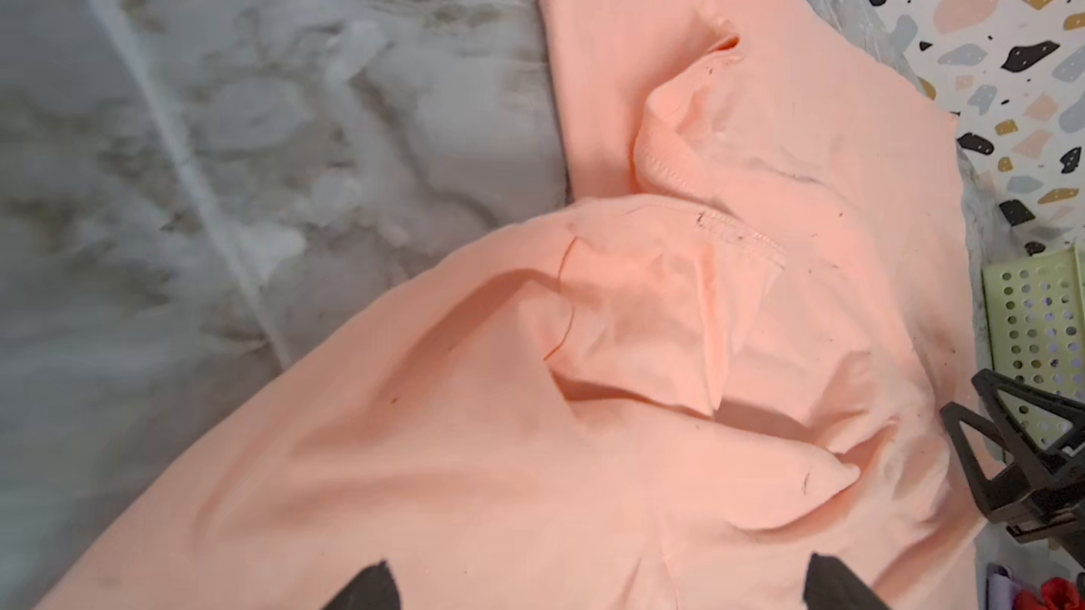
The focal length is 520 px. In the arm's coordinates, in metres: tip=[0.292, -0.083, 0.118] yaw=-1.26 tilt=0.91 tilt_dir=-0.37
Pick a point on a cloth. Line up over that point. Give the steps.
Cloth: pixel (631, 408)
Going straight down, the gripper lands at: (401, 512)
Offset right in the image ≈ 0.087 m
Offset up in the image ≈ 0.031 m
Image right, in the arm's axes = (cos(yaw), sin(yaw)) = (cos(-1.26), sin(-1.26)) = (0.306, -0.952)
Image up, in the arm's axes = (-sin(yaw), cos(yaw)) = (0.952, 0.306)
Move = offset right * image right + offset up * image up = 0.087 * (0.306, -0.952) + 0.031 * (0.952, 0.306) = (0.056, -0.073) m
Goal = tip + move = (0.292, -0.083) + (0.056, -0.073) = (0.348, -0.156) m
Length of the move = sqrt(0.056^2 + (-0.073)^2) = 0.092 m
Lined up before moving (within 0.02 m)? 0.092 >= 0.02, so no
